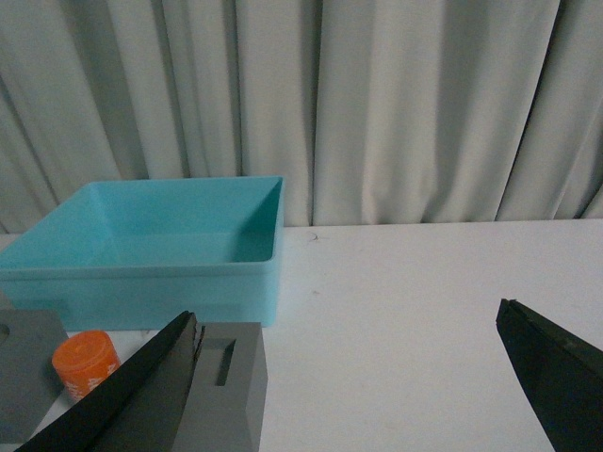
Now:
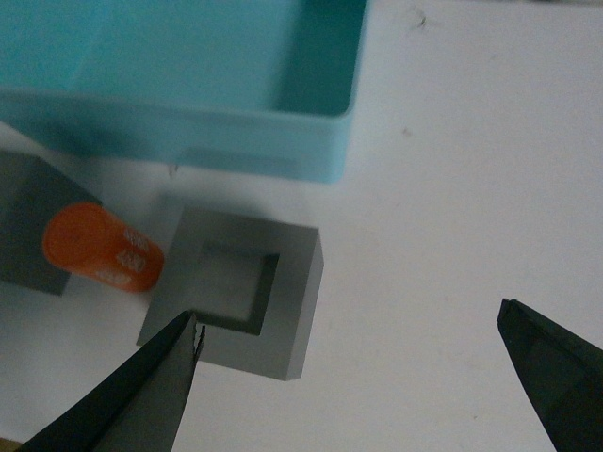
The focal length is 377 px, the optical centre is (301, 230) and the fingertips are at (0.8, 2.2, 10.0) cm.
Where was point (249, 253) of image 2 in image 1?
[213, 341]
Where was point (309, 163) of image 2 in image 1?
[250, 305]
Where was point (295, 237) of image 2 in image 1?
[245, 328]
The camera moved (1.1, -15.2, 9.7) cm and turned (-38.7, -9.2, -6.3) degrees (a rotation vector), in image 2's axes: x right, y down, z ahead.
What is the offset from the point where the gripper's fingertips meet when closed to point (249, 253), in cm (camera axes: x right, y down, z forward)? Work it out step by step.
Same point in image 1: (213, 341)
Lens distortion: small
Without the rotation = (213, 341) rotated by (38.7, 9.2, 6.3) degrees = (278, 68)
Shift in y = 68 - 253 = -185 px
Pixels from centre = 68 - 230 = -162 px
Depth = (focal length × move down - pixels from centre × move ahead) / shift = (377 × (-15.2) - (-162) × 9.7) / (-185) = (-5730.4 - (-1571.4)) / (-185) = -4159 / (-185) = 22.5 cm
Right of the camera = (x - centre x) × depth / focal length = (249 - 301) × 22.5 / 377 = -3.1 cm
Down from the camera = (y - centre y) × depth / focal length = (253 - 230) × 22.5 / 377 = 1.4 cm
From the fingertips = (right, down, depth) - fingertips = (-3.1, 1.4, 22.5) - (0.8, 2.2, 10.0) = (-3.9, -0.8, 12.5) cm
Between the fingers? no
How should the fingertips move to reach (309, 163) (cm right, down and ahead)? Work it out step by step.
Same point in image 1: (250, 305)
Lens distortion: small
Without the rotation = (250, 305) rotated by (38.7, 9.2, 6.3) degrees = (318, 31)
Shift in y = 31 - 163 = -132 px
Pixels from centre = 31 - 230 = -199 px
Depth = (focal length × move down - pixels from centre × move ahead) / shift = (377 × (-15.2) - (-199) × 9.7) / (-132) = (-5730.4 - (-1930.3)) / (-132) = -3800.1 / (-132) = 28.8 cm
Right of the camera = (x - centre x) × depth / focal length = (309 - 301) × 28.8 / 377 = 0.6 cm
Down from the camera = (y - centre y) × depth / focal length = (163 - 230) × 28.8 / 377 = -5.1 cm
From the fingertips = (right, down, depth) - fingertips = (0.6, -5.1, 28.8) - (0.8, 2.2, 10.0) = (-0.2, -7.3, 18.8) cm
Between the fingers? no
